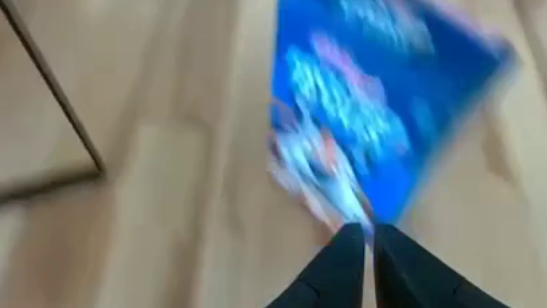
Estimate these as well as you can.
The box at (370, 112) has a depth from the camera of 140 millimetres.
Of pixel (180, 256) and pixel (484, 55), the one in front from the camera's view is pixel (484, 55).
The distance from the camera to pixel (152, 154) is 252 millimetres.
